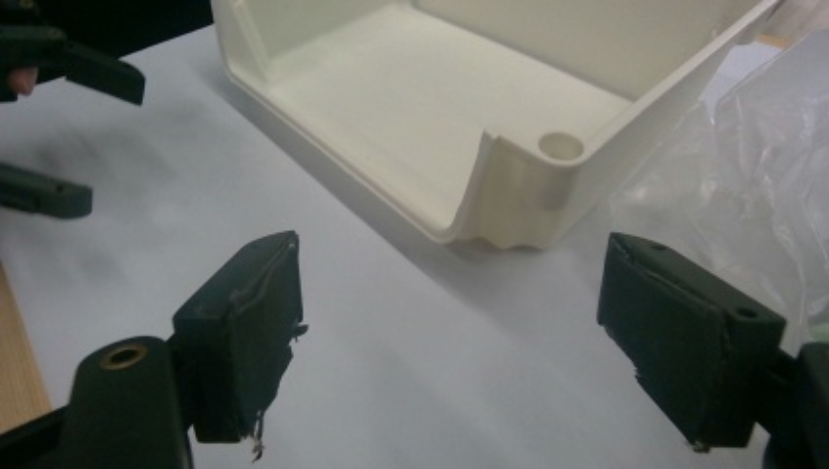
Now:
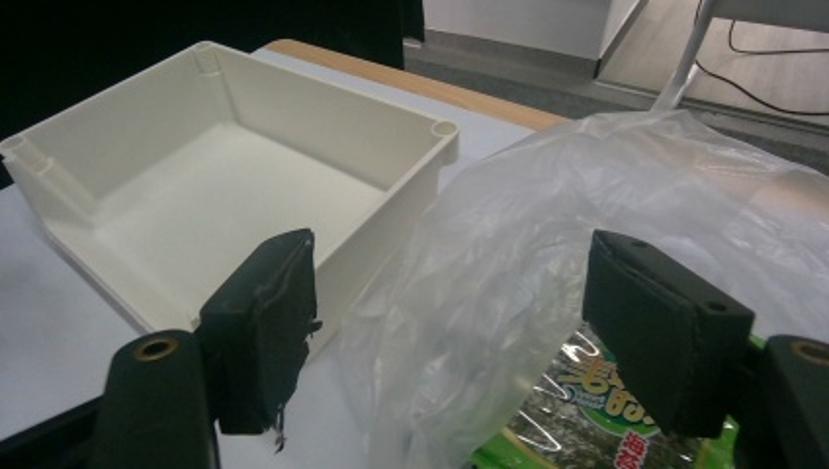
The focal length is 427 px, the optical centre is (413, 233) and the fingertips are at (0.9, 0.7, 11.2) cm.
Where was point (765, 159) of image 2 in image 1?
out of view
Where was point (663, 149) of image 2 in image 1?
out of view
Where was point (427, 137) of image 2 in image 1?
[710, 18]
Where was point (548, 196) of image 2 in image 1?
out of view
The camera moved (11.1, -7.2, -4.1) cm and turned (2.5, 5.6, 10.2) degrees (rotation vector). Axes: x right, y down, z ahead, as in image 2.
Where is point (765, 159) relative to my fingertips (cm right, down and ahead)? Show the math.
In image 1: out of view, so can't triangulate
Depth ≈ 22.0 cm
Right of the camera ≈ 18.3 cm
Down from the camera ≈ -3.9 cm
From the fingertips = (right, down, depth) - fingertips = (18.3, -3.9, 22.0) - (0.9, 0.7, 11.2) = (17.4, -4.6, 10.8) cm
If I closed now, would that point be between the fingertips? no
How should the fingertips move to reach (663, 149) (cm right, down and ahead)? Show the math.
In image 1: out of view, so can't triangulate
Depth ≈ 24.6 cm
Right of the camera = (x - centre x) · depth / focal length = (663 - 413) · 24.6 / 427 = 14.4 cm
Down from the camera = (y - centre y) · depth / focal length = (149 - 233) · 24.6 / 427 = -4.8 cm
From the fingertips = (right, down, depth) - fingertips = (14.4, -4.8, 24.6) - (0.9, 0.7, 11.2) = (13.5, -5.5, 13.4) cm
If I closed now, would that point be between the fingertips? no
